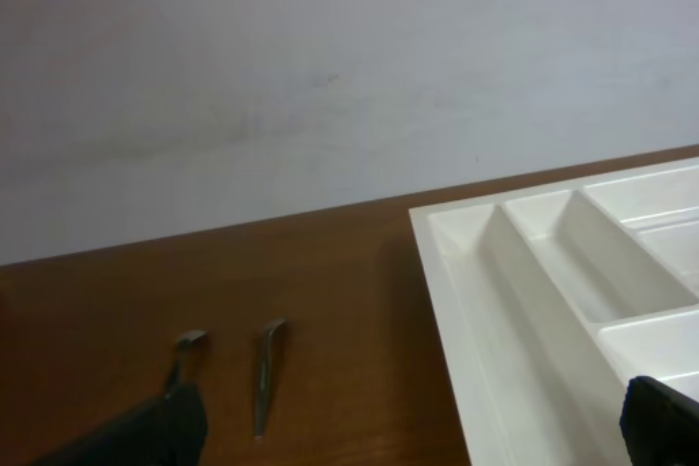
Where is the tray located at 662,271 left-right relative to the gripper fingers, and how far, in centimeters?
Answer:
Right by 17.8 cm
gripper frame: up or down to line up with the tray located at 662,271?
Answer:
Down
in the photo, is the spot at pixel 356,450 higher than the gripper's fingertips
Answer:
No
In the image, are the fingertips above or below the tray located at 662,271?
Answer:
Below
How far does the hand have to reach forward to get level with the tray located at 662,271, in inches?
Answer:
About 8.2 in
